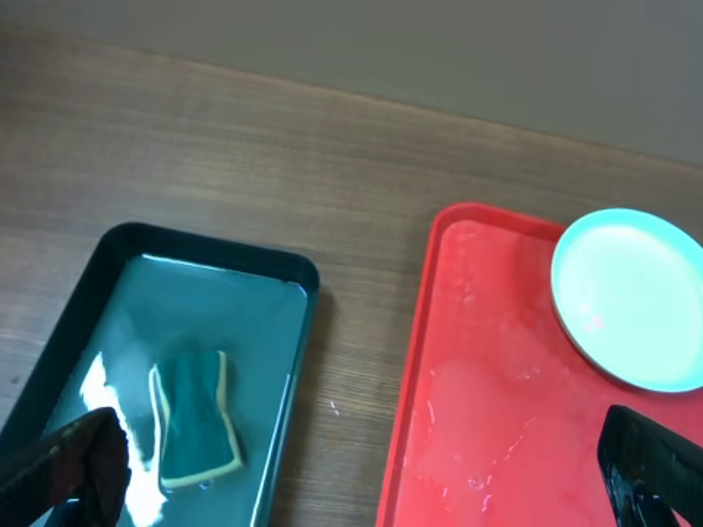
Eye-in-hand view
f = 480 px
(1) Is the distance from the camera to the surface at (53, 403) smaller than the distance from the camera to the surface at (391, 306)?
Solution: Yes.
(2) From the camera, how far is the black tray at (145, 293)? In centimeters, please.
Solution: It's 41.5 cm away.
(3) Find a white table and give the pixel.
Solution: This image doesn't seem to have a white table in it.
